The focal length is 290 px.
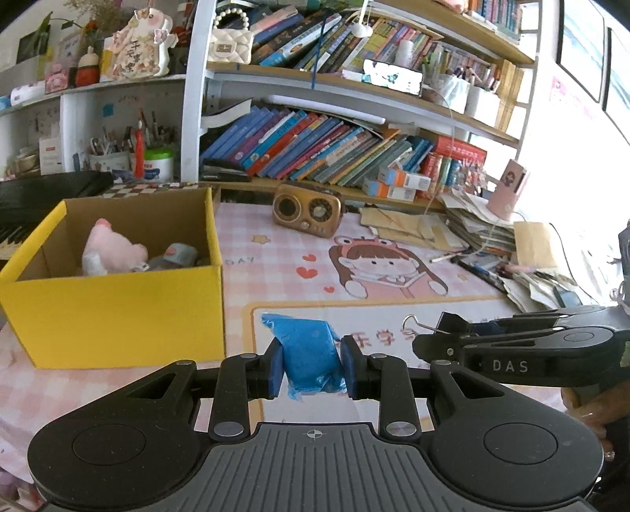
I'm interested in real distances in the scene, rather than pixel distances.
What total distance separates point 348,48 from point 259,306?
65.7 centimetres

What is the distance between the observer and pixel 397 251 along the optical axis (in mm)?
584

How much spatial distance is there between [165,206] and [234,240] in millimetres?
161

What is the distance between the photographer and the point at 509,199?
2.092 feet

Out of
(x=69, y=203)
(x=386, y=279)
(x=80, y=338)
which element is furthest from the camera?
(x=386, y=279)

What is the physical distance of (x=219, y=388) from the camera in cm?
7.6

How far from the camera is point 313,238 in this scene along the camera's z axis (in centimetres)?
56.7

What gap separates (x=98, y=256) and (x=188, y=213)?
0.626 feet

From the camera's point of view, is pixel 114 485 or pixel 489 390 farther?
pixel 489 390

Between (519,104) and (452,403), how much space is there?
1.026 metres

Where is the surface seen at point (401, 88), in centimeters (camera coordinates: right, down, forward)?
(20.7, -44.8, 59.5)

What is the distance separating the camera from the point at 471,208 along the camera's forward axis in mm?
667

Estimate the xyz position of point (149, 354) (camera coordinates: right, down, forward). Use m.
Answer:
(-0.164, 0.081, 0.248)

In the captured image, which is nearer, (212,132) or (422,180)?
(212,132)

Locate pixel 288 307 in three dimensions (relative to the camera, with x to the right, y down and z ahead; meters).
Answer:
(-0.037, 0.047, 0.382)

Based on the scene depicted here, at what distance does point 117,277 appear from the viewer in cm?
19.3

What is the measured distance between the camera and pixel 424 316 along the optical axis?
0.413m

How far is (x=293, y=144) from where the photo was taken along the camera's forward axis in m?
0.700

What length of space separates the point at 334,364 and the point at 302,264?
362 millimetres

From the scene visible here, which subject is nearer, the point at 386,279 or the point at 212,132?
the point at 386,279

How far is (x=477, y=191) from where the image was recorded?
2.623ft

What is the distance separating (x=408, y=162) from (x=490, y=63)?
444 mm

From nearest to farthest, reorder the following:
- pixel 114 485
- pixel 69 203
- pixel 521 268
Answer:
1. pixel 114 485
2. pixel 69 203
3. pixel 521 268
